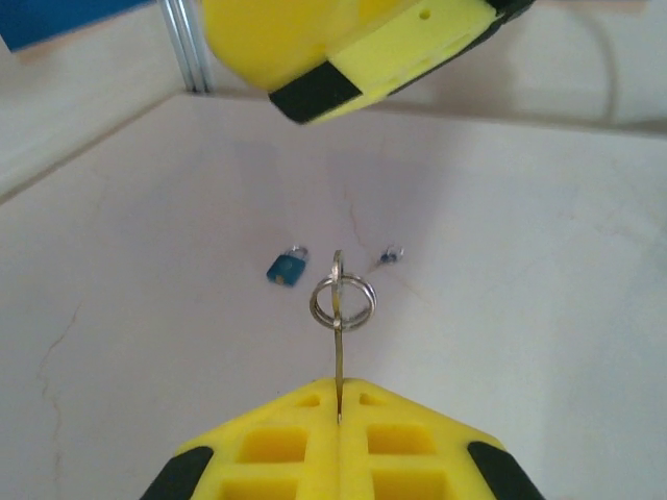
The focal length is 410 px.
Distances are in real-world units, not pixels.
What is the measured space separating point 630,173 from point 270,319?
1.277 ft

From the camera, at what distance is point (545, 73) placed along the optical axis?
1.739ft

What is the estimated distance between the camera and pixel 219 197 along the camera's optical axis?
0.440 meters

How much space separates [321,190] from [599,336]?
280 mm

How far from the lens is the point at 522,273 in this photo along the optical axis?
325mm

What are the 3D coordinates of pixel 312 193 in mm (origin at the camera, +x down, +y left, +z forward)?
(-59, 23, 432)

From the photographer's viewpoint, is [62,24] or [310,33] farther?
[62,24]

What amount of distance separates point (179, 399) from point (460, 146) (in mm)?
396

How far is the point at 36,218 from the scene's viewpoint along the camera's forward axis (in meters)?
0.437

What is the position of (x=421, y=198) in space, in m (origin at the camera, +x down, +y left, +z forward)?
(-0.051, -0.088, 0.411)

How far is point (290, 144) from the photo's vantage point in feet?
1.699

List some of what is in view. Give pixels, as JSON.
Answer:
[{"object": "split ring", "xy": [342, 302]}, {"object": "key", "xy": [338, 349]}]

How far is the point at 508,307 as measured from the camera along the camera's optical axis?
0.302 metres

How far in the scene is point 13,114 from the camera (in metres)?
0.479

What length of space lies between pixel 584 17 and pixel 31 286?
653mm

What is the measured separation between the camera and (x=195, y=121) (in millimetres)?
591

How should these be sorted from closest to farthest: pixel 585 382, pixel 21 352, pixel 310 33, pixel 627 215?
1. pixel 310 33
2. pixel 585 382
3. pixel 21 352
4. pixel 627 215

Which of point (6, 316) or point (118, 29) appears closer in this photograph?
point (6, 316)
